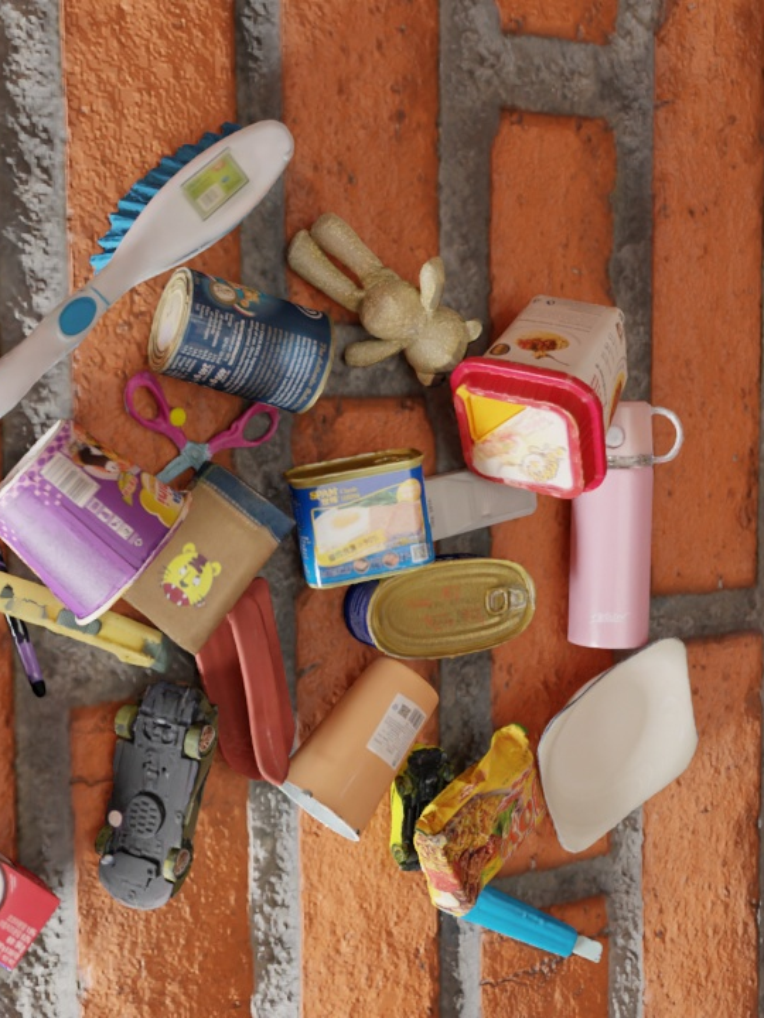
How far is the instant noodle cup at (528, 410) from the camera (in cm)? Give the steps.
Edge pixels: (540, 296), (540, 494)
True size parallel to the image plane ≈ 15.0 cm
Size in pixels = 494 − 296 = 198 px
Focal length ≈ 1300 px
Distance from the camera = focal length × true size ÷ size in pixels = 1300 × 15.0 ÷ 198 = 98.5 cm
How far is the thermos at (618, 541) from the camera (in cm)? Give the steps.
Edge pixels: (640, 401), (597, 648)
True size parallel to the image plane ≈ 20.4 cm
Size in pixels = √((640 − 597)² + (648 − 401)²) = 251 px
Distance from the camera = focal length × true size ÷ size in pixels = 1300 × 20.4 ÷ 251 = 105.7 cm
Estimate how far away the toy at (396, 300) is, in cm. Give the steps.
Edge pixels: (326, 212), (432, 383)
True size parallel to the image plane ≈ 14.7 cm
Size in pixels = √((432 − 326)² + (383 − 212)²) = 201 px
Distance from the camera = focal length × true size ÷ size in pixels = 1300 × 14.7 ÷ 201 = 95.1 cm
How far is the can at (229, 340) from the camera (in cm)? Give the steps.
Edge pixels: (153, 314), (330, 369)
True size parallel to the image plane ≈ 12.7 cm
Size in pixels = √((330 − 153)² + (369 − 314)²) = 185 px
Distance from the camera = focal length × true size ÷ size in pixels = 1300 × 12.7 ÷ 185 = 89.2 cm
